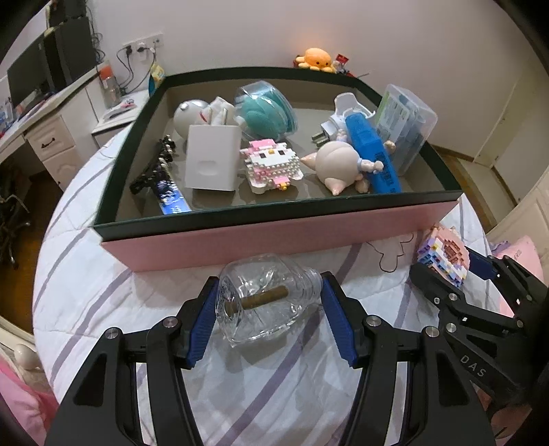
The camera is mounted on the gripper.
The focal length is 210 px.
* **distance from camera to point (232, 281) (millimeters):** 98
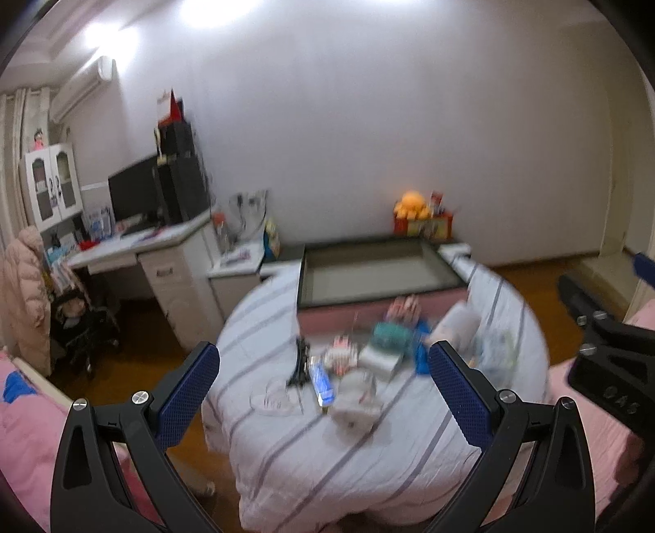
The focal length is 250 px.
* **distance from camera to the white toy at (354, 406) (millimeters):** 217
